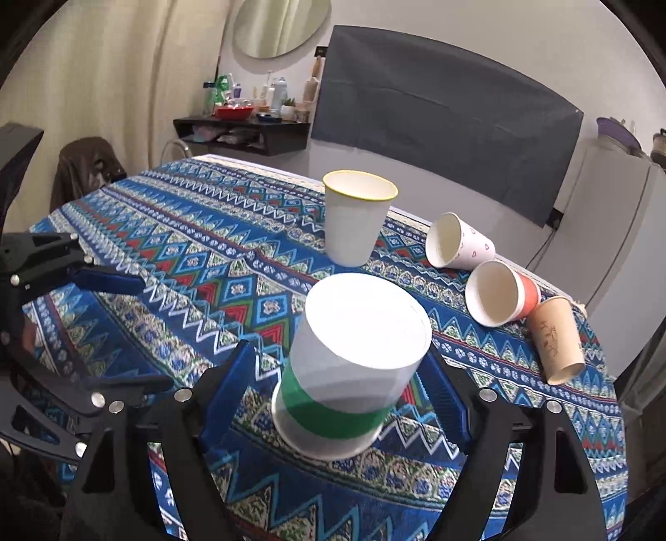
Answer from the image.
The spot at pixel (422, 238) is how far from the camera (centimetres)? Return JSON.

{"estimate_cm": 39.0}

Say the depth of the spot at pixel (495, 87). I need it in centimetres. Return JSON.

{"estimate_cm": 64.6}

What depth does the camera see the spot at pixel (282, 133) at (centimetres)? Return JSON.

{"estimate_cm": 93.2}

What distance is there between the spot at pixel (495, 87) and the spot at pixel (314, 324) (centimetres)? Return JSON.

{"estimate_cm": 115.3}

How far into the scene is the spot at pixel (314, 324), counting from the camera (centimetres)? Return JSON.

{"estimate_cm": 9.0}

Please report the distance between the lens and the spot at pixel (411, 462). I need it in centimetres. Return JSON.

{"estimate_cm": 12.8}

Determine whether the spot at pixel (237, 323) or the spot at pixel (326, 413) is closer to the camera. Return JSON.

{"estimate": "spot at pixel (326, 413)"}

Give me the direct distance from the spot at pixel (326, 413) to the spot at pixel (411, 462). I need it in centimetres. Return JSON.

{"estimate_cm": 8.7}

